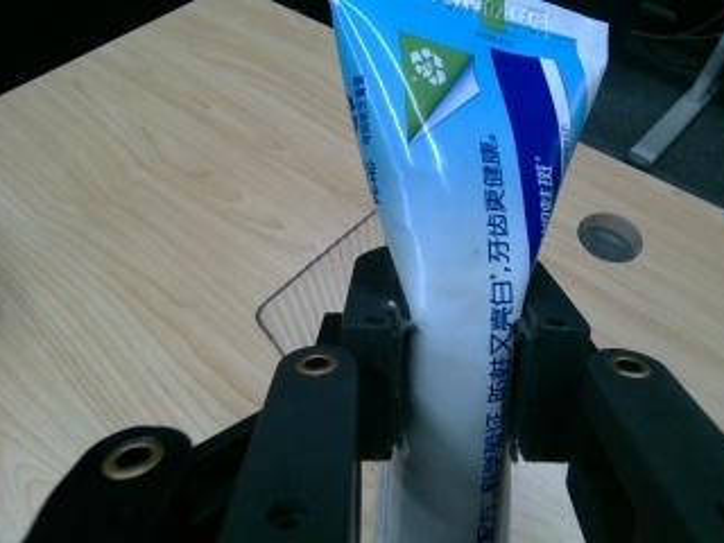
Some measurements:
Which one is closer up, the spot at pixel 394,378 or the spot at pixel 75,315?
spot at pixel 394,378
Check: the spot at pixel 372,132 nearer than 4.5cm to camera?
nope
Give me the direct distance from the spot at pixel 372,132 to the spot at pixel 93,408. Use cm. Number only.
30.9
Can you measure the spot at pixel 345,351 to the spot at pixel 39,263, in cm? Number only.
39.3
